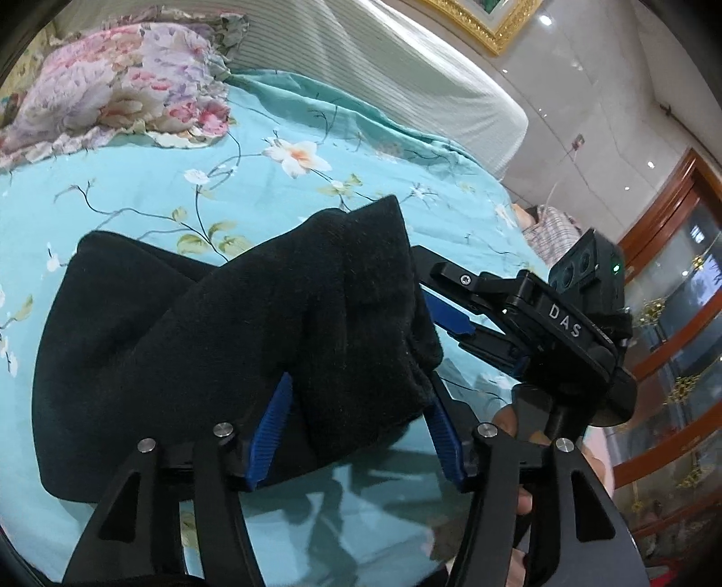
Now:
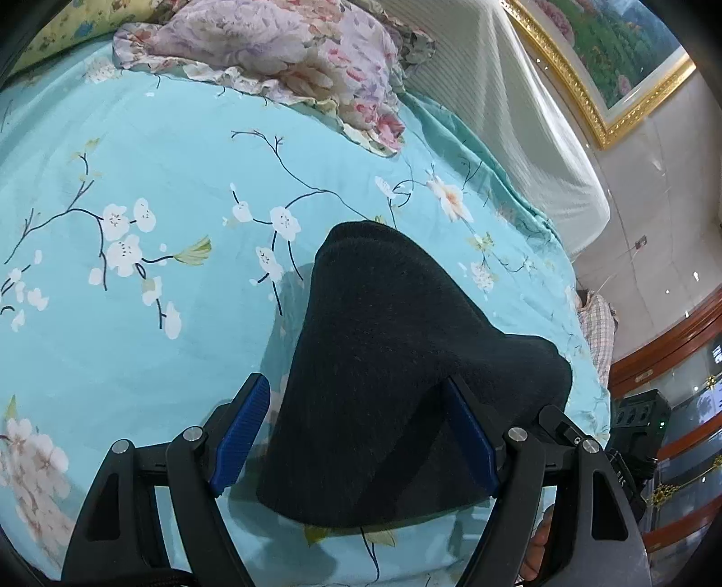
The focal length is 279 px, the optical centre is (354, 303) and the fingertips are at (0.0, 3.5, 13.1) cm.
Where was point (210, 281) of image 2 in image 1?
[32, 327]
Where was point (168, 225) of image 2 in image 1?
[11, 297]
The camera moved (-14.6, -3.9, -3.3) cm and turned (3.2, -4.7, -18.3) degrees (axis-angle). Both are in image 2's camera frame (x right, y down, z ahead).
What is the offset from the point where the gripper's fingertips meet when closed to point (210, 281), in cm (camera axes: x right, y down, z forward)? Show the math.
Match in image 1: (32, 327)
Lens distortion: too large to triangulate
Estimated depth ≈ 14.8 cm
Right of the camera ≈ -8.5 cm
Down from the camera ≈ -1.3 cm
From the fingertips = (right, down, depth) - fingertips = (-8.5, -1.3, 14.8) - (0.0, 3.5, 13.1) = (-8.5, -4.8, 1.7) cm
Between the fingers? no
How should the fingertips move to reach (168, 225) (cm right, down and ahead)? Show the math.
Match in image 1: (11, 297)
Lens distortion: too large to triangulate
Estimated depth ≈ 14.4 cm
Right of the camera ≈ -11.9 cm
Down from the camera ≈ -5.0 cm
From the fingertips = (right, down, depth) - fingertips = (-11.9, -5.0, 14.4) - (0.0, 3.5, 13.1) = (-11.9, -8.5, 1.3) cm
Between the fingers? no
